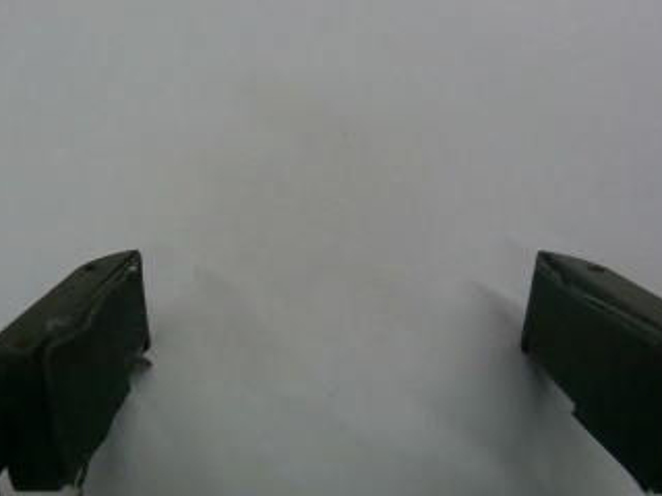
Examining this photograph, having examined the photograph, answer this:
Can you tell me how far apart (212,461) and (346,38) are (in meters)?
0.13

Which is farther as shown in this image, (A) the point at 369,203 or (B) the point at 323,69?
(B) the point at 323,69

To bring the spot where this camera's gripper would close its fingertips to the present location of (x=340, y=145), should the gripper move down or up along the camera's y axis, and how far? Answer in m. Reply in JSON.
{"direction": "up", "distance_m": 0.037}

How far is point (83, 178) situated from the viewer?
117 mm

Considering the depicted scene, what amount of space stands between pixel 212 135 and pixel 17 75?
6.8 centimetres

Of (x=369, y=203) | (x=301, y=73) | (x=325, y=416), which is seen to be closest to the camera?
(x=325, y=416)

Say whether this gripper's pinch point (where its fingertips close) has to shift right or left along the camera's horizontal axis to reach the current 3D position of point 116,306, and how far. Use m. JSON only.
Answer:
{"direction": "left", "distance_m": 0.037}

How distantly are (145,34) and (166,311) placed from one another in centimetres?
9.8

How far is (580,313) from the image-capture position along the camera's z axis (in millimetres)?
77

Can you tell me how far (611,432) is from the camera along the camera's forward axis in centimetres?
7.3

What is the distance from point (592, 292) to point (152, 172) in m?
0.10

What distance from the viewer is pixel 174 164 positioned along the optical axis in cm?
12.1

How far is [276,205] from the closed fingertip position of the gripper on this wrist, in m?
0.03

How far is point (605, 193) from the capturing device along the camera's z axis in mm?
127

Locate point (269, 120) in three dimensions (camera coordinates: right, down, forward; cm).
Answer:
(-1.8, -3.7, 13.0)

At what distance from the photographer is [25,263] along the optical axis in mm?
105

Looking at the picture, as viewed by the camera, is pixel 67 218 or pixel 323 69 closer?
pixel 67 218

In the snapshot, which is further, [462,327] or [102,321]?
[462,327]

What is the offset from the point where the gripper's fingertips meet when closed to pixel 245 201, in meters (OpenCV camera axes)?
(-0.023, -0.021, 0.005)

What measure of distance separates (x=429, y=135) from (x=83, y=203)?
9.7cm

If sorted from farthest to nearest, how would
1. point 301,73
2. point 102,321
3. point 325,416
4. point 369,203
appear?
point 301,73, point 369,203, point 325,416, point 102,321

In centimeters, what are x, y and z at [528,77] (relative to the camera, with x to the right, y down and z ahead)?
(6.1, -5.3, 14.5)

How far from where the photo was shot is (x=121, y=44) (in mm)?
141

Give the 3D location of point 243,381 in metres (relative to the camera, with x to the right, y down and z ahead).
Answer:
(-0.019, 0.029, 0.097)

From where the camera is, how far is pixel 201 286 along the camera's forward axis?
0.11 m

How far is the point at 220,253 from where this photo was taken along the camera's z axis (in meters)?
0.11

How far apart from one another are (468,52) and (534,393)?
106 mm
